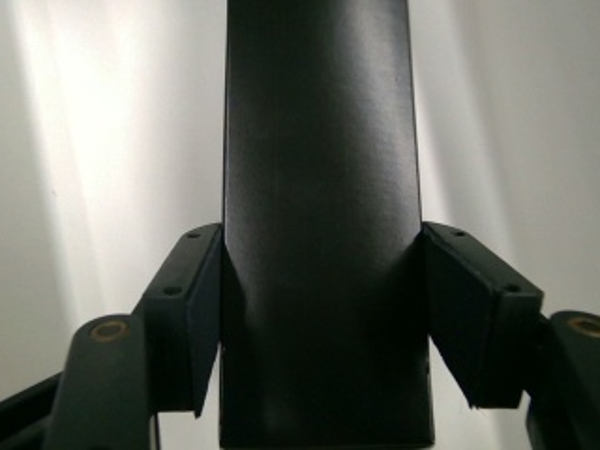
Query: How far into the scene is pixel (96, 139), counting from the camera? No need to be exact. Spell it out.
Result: Sixteen centimetres.
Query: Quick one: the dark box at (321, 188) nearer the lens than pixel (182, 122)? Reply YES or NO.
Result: YES.
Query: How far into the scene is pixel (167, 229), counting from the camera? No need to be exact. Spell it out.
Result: Sixteen centimetres.
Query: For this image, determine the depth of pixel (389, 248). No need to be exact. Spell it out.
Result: Nine centimetres.
